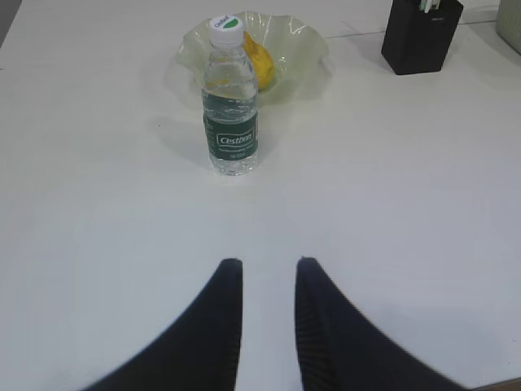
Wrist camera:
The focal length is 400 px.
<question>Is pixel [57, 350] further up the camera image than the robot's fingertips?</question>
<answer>no</answer>
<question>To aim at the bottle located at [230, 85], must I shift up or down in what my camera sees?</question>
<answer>up</answer>
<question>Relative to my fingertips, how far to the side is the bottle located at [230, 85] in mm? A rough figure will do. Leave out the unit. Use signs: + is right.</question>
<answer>-34</answer>
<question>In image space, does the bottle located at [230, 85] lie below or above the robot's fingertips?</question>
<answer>above</answer>
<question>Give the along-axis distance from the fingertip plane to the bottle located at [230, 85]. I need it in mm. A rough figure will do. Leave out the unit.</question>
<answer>299</answer>
